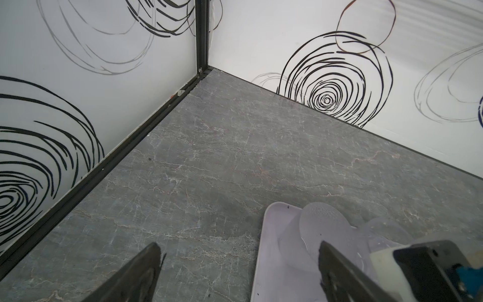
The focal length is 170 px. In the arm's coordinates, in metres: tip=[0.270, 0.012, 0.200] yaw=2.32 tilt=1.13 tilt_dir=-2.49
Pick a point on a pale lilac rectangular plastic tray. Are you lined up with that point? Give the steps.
Pale lilac rectangular plastic tray: at (282, 283)
Going straight down, the gripper lands at: (211, 276)
Gap right in the image ≈ 0.108 m
Gap up in the image ≈ -0.009 m
Image right, in the arm's axes = (cos(yaw), sin(yaw)) = (cos(2.32), sin(2.32)) = (-0.681, 0.732)
Image up, in the arm's axes = (-sin(yaw), cos(yaw)) = (-0.732, -0.681)
Move = gap right × image right + gap up × image up = 0.108 × (-0.681, 0.732) + (-0.009) × (-0.732, -0.681) = (-0.067, 0.085) m
Target = tip + move = (0.270, 0.012) + (-0.067, 0.085) = (0.203, 0.097) m
Distance to move = √((-0.067)² + 0.085²) = 0.108 m
Lined up (within 0.02 m)? 0.108 ≥ 0.02, so no
